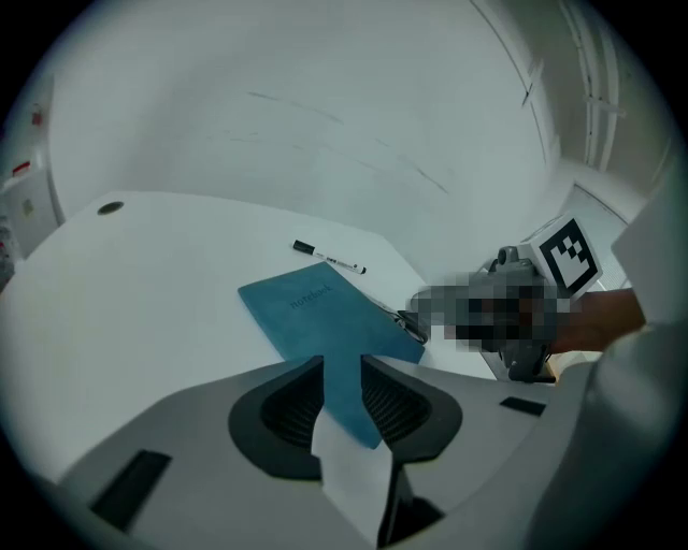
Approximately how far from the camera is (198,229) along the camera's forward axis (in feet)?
0.732

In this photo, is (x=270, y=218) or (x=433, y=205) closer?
(x=270, y=218)

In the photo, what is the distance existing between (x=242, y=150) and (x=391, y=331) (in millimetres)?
674

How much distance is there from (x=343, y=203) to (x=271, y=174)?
0.304m

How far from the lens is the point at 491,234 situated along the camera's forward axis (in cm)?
115.0

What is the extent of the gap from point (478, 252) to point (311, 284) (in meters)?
1.669

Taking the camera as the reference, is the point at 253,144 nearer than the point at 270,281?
No

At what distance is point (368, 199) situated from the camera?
2.203 ft

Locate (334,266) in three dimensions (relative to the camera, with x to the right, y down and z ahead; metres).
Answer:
(-0.016, -0.016, 0.299)

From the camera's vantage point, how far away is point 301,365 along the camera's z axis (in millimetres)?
83

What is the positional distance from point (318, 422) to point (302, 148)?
2.260 ft

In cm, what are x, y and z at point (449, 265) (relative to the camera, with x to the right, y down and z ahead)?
(87.4, -8.1, 119.6)

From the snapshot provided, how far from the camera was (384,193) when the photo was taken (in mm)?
675

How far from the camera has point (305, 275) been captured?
243 mm

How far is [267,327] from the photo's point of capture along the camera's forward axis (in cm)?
15.7

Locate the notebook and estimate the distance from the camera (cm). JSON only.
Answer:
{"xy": [321, 317], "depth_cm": 19.5}

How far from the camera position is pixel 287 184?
0.536 m

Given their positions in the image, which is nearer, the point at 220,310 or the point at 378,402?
the point at 378,402
